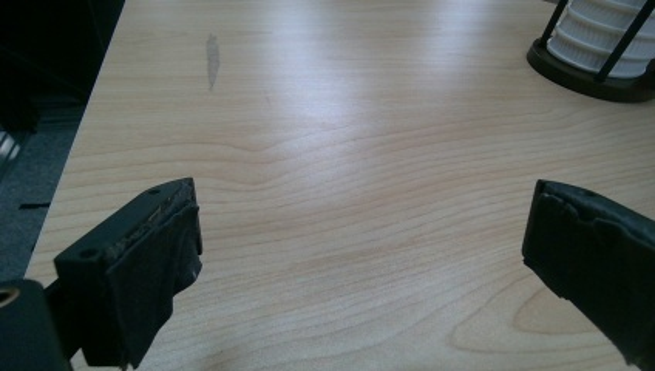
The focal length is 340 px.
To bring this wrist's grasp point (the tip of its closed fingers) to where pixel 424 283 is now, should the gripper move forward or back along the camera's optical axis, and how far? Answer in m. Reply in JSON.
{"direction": "forward", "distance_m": 0.023}

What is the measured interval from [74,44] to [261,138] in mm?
1247

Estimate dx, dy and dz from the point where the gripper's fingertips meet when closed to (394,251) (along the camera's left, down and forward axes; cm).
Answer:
(-2.0, 2.1, 3.3)

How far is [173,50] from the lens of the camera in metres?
0.256

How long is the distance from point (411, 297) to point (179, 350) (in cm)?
8.5

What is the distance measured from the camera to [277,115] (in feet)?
0.686

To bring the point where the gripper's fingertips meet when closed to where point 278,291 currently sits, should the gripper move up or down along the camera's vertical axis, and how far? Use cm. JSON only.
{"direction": "down", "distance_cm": 3.3}

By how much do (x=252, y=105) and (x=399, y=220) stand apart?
0.119 metres

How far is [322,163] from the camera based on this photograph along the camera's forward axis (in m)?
0.182

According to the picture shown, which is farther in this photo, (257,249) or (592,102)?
(592,102)

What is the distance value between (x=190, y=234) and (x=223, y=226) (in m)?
0.065

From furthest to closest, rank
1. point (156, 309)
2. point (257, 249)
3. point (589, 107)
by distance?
1. point (589, 107)
2. point (257, 249)
3. point (156, 309)

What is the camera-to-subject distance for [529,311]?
0.433 ft

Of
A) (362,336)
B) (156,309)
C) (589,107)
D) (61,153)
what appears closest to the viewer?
(156,309)

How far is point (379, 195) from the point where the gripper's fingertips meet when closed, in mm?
57

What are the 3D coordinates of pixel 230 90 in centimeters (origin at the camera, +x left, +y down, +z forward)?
(6.5, -6.4, 22.4)

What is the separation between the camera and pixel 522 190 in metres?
0.182

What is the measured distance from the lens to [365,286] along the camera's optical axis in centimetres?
13.3

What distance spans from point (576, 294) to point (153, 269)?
0.090 m

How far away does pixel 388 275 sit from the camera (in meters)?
0.137

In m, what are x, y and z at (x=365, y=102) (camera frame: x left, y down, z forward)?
(-0.026, -0.057, 0.229)

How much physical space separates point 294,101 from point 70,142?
124.9cm

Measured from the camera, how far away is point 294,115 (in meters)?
0.211

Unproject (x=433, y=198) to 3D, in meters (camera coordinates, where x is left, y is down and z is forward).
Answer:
(-0.054, 0.007, 0.171)

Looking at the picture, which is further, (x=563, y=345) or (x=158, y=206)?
(x=563, y=345)

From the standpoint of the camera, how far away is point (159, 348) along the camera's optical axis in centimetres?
11.0
